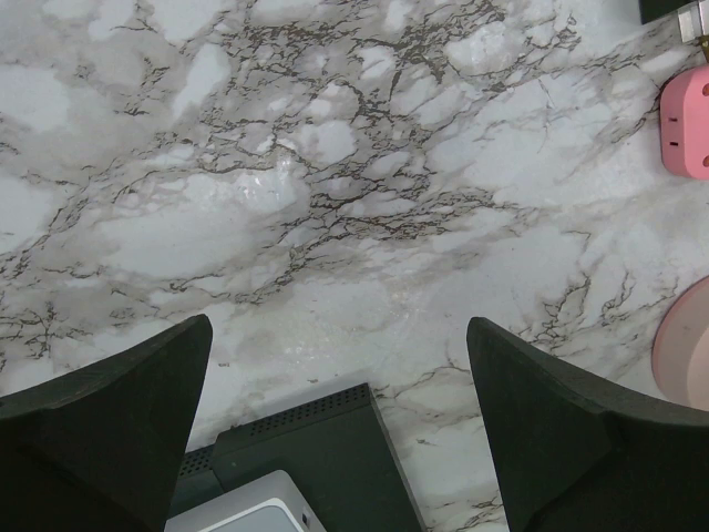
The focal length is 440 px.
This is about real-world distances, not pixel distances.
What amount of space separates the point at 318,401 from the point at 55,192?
0.187m

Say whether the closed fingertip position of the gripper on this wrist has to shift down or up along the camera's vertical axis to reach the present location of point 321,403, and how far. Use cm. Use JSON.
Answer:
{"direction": "down", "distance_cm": 6.1}

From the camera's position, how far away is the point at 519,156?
9.28 inches

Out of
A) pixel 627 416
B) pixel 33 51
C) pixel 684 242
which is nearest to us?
pixel 627 416

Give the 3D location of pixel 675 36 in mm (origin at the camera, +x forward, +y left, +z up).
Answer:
(223, -165, 122)

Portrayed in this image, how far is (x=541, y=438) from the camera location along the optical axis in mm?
91

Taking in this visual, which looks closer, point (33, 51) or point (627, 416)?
point (627, 416)

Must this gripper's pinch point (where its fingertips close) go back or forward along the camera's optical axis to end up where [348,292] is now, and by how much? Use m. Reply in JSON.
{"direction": "forward", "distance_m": 0.102}

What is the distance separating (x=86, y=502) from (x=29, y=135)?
216 mm

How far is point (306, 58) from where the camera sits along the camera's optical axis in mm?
218

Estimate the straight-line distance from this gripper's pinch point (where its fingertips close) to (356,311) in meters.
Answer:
0.106

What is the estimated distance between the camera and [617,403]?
74 mm

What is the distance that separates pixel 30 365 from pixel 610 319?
1.147 ft

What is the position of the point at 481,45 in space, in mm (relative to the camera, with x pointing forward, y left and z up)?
(220, -63, 115)

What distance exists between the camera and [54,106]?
0.717ft

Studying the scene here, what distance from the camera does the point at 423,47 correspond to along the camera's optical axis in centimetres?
21.9

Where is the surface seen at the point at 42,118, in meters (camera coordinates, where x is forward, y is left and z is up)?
(0.220, 0.161, 0.078)

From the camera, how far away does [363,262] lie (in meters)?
0.247

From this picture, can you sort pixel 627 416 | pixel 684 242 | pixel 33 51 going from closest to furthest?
pixel 627 416 < pixel 33 51 < pixel 684 242

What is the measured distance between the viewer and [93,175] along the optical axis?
0.748ft

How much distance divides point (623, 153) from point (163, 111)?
24.8 centimetres

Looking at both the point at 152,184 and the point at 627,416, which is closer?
the point at 627,416

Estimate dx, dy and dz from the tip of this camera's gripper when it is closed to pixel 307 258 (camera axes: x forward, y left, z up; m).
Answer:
(0.096, 0.022, 0.026)

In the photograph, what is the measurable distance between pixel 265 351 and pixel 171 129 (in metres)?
0.133

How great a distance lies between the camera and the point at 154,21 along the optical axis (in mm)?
211

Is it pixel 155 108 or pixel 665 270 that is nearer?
pixel 155 108

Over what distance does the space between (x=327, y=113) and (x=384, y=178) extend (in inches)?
1.79
